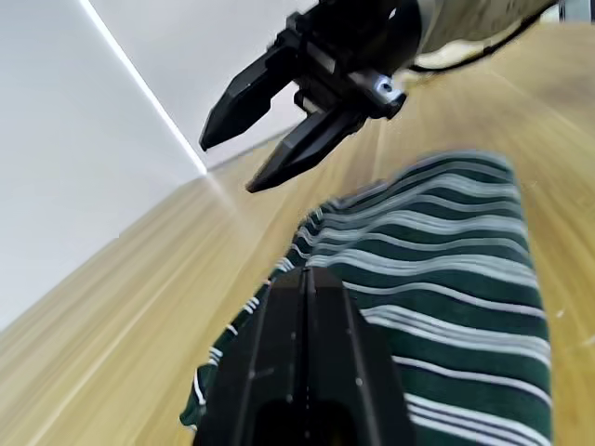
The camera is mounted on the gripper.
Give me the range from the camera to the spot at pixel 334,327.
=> 2.6 inches.
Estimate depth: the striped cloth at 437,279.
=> 5.8 inches.
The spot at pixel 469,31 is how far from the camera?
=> 8.5 inches.
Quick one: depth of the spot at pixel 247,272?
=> 10.7 inches.
